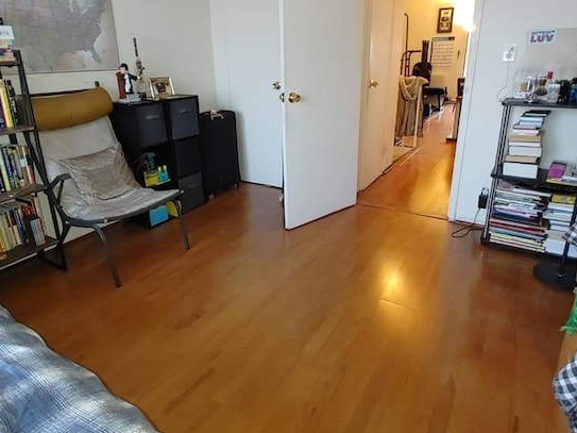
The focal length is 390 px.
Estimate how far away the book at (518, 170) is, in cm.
225.6
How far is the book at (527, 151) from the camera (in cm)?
223.0
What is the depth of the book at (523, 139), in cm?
222.4
